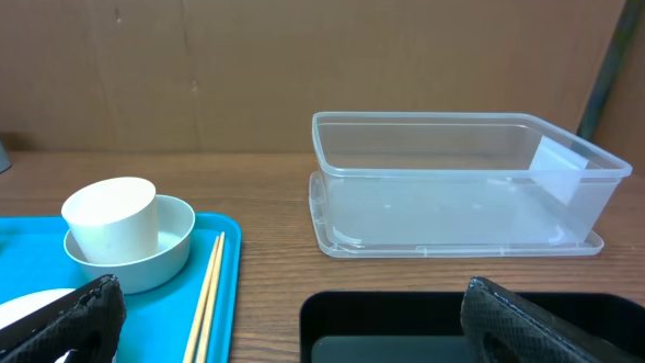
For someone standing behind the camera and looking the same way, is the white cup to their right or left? Left
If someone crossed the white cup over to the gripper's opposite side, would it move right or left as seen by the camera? Right
